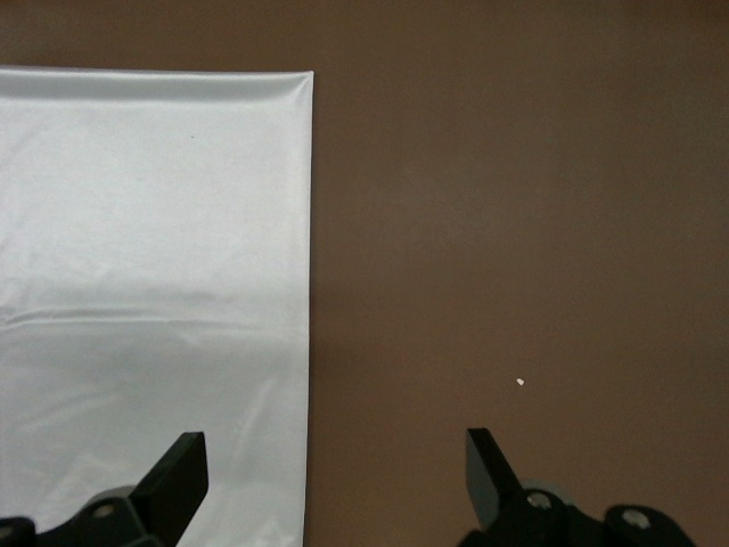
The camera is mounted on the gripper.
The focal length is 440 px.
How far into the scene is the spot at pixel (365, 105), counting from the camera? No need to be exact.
Roughly 58 centimetres from the viewpoint.
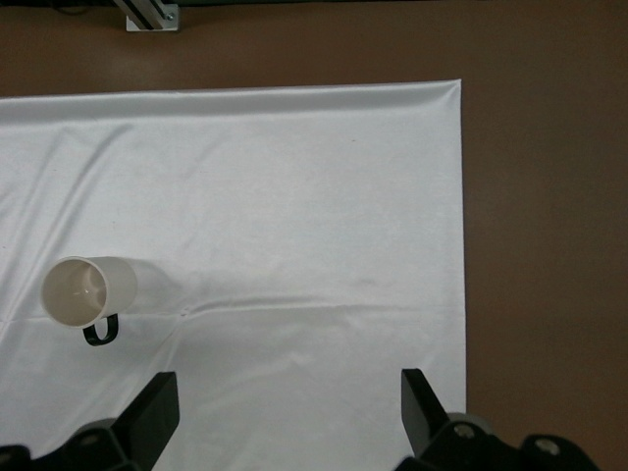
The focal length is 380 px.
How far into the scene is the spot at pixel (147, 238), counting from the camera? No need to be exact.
Roughly 58 centimetres from the viewpoint.
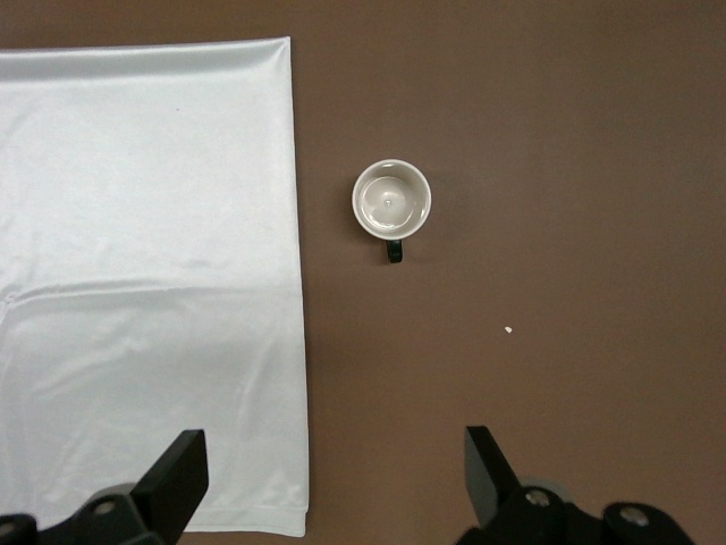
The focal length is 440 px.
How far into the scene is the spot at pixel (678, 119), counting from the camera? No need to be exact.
Roughly 59 centimetres from the viewpoint.
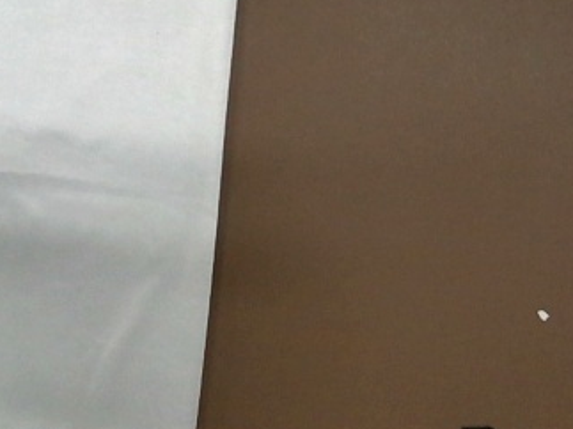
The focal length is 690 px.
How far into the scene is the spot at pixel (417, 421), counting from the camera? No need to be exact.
Roughly 62 centimetres from the viewpoint.
